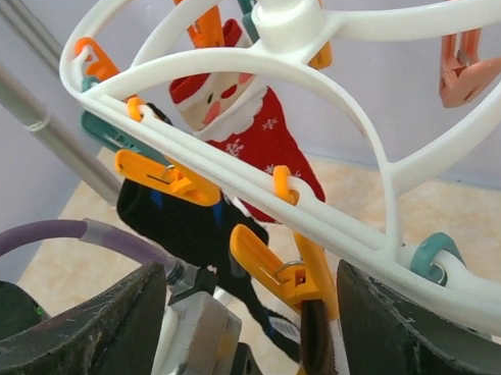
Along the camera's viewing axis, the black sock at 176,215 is 25.1 cm out.
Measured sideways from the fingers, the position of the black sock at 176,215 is 4.5 cm to the left.
